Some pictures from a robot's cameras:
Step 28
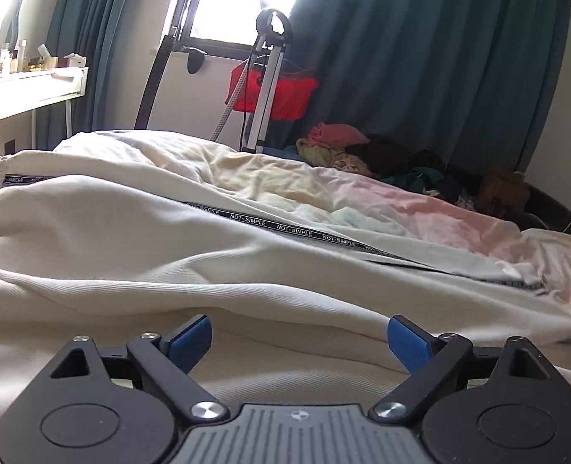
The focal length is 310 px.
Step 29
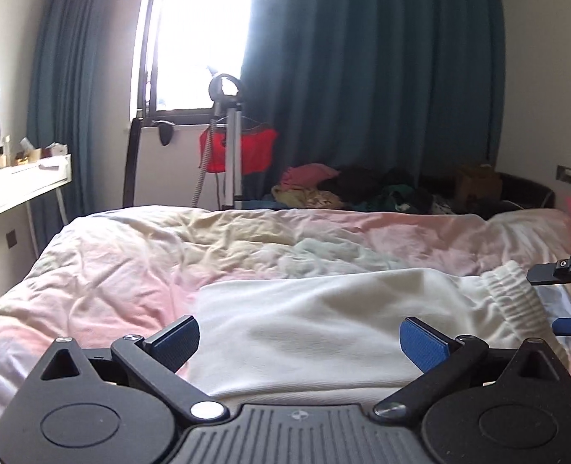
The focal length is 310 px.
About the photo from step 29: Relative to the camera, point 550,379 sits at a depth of 5.8 centimetres.
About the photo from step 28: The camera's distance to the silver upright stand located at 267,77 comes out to 104.8 centimetres.
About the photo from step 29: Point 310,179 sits 156.6 centimetres from the camera.
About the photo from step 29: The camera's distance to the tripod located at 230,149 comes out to 124.9 centimetres.
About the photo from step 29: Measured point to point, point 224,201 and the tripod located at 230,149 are 26.8 centimetres apart.
